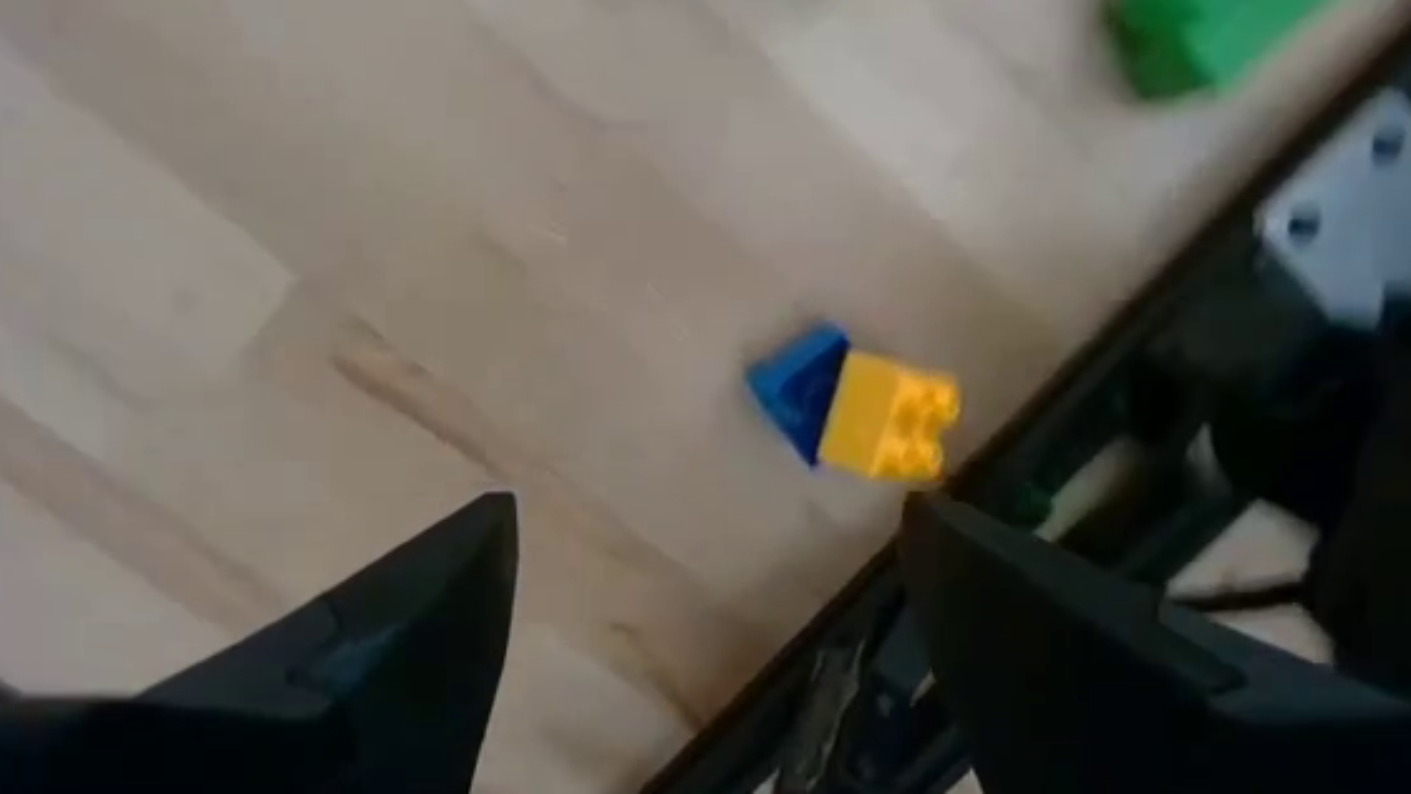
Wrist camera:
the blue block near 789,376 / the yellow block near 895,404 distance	3 centimetres
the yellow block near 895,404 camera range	23 centimetres
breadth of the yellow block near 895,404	3 centimetres
